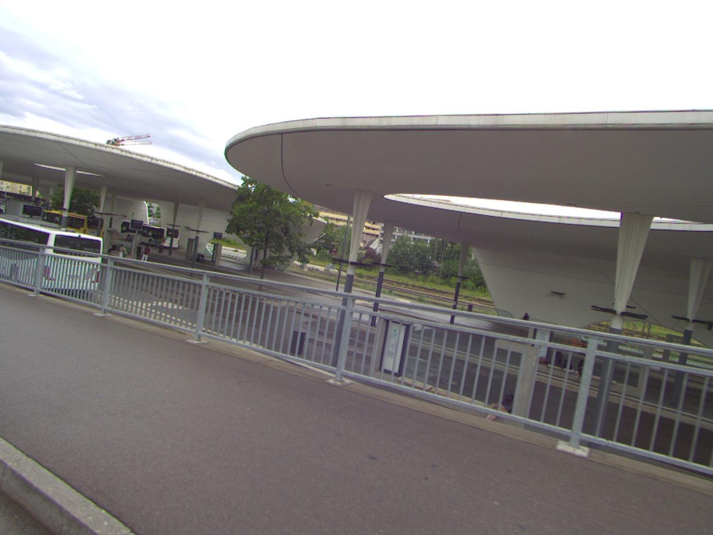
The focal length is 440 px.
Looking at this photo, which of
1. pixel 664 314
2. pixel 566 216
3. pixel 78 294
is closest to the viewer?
pixel 78 294

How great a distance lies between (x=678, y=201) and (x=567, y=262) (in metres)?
31.4

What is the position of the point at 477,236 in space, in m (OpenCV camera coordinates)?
(7.64, -1.90, 27.45)

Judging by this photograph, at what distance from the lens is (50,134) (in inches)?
947

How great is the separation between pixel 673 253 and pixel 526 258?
22.7 metres

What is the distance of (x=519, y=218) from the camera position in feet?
71.0

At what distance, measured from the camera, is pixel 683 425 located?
17.3 meters

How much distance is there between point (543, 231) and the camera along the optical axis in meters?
22.2

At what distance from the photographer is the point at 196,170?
1117 inches

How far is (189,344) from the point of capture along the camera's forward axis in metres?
17.6

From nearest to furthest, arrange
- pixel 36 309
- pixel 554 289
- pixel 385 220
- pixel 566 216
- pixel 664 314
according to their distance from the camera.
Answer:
1. pixel 36 309
2. pixel 566 216
3. pixel 385 220
4. pixel 664 314
5. pixel 554 289

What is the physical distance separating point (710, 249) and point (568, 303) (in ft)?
79.3

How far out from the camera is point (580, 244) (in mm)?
22550

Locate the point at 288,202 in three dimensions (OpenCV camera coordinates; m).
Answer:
(-4.80, -4.42, 31.51)

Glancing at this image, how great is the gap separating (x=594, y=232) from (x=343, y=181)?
41.5 feet

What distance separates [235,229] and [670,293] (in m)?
35.9

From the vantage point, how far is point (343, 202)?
915 inches

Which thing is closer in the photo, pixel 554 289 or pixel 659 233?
pixel 659 233

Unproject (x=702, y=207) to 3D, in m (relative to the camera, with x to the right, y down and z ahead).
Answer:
(8.04, -1.34, 10.00)

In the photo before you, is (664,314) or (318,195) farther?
(664,314)

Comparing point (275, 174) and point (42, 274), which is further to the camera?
point (275, 174)

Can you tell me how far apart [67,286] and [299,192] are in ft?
44.4

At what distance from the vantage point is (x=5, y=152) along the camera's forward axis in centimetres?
2828
